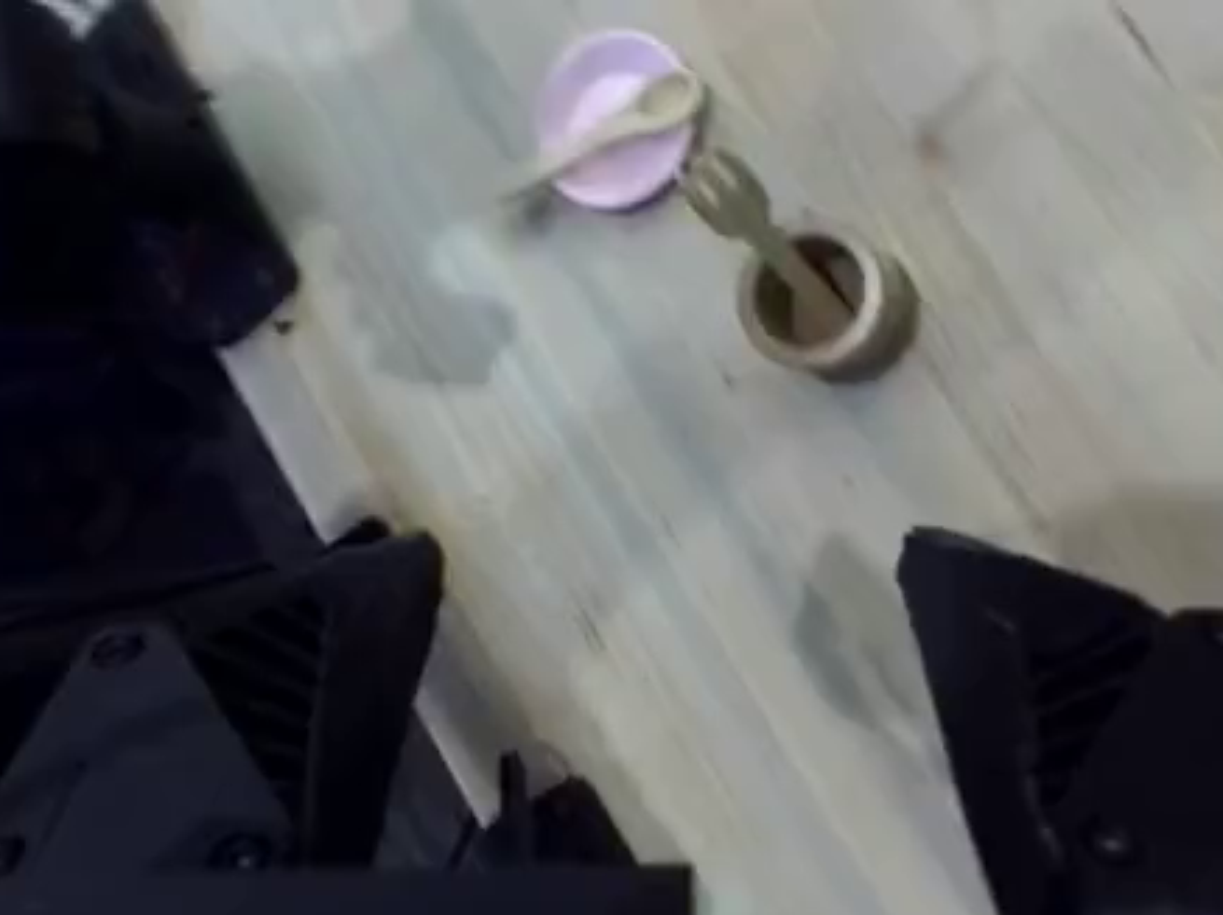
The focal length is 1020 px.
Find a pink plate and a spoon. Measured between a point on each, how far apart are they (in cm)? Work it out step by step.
Pink plate: pixel (605, 68), depth ≈ 47.1 cm
Spoon: pixel (667, 102), depth ≈ 45.1 cm
Difference in the image plane ≈ 3.6 cm
Depth difference = 47.1 - 45.1 = 2.0 cm
Distance = √(difference in the image plane² + depth difference²) = √(3.6² + 2.0²) = 4.1 cm
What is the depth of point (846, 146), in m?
0.44
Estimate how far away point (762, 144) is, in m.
0.45
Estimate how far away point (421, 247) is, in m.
0.52
